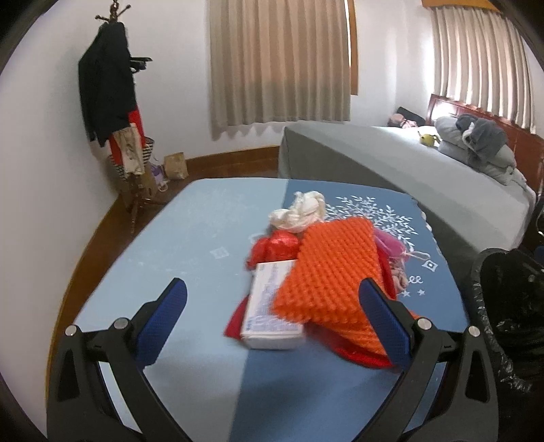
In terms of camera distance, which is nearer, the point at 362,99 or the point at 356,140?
the point at 356,140

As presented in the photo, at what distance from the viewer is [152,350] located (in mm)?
66

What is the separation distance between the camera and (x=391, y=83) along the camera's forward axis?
211.4 centimetres

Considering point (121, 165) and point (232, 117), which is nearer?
point (121, 165)

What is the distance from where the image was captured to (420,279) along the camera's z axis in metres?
0.25

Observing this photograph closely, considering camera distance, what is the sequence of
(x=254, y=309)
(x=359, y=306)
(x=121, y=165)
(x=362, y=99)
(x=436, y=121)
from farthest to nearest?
(x=362, y=99)
(x=436, y=121)
(x=121, y=165)
(x=254, y=309)
(x=359, y=306)

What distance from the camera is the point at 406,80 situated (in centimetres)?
207.6

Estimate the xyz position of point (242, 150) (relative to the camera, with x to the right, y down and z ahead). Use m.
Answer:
(-0.336, -0.769, 2.112)

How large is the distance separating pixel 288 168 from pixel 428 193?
1.25 metres

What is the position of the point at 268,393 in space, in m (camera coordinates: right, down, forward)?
(-0.006, 0.162, 0.150)

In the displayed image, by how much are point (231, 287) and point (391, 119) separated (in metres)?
3.12

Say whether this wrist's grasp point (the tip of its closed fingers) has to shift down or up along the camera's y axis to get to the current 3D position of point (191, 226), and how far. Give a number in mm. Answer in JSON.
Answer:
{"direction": "up", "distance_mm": 28}

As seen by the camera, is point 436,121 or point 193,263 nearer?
point 193,263

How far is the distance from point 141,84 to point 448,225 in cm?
240.6

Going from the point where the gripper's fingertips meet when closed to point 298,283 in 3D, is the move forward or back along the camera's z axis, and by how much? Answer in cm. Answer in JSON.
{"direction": "forward", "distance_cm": 5.9}

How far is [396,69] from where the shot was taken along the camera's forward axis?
6.527 ft

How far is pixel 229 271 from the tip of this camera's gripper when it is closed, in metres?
0.17

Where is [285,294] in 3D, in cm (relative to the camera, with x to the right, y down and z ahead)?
(1.1, 6.4, 18.0)

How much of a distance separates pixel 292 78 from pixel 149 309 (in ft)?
7.43

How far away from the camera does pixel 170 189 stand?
178.5cm

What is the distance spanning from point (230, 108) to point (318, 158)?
112.2 cm

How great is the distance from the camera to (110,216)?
1.19 metres

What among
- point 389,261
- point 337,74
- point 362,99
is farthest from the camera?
point 362,99

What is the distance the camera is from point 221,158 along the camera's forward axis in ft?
6.86

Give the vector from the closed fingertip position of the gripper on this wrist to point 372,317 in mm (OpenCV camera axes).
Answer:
(51, 14, -39)

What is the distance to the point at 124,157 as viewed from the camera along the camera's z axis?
1008 millimetres

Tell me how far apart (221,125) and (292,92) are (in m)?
0.80
